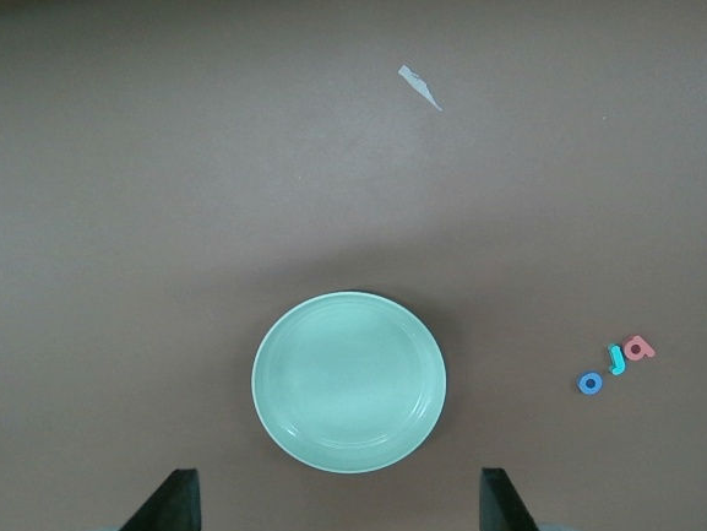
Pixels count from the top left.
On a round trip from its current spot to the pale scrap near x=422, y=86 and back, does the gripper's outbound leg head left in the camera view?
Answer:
no
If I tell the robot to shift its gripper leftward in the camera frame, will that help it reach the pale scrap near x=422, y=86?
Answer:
no
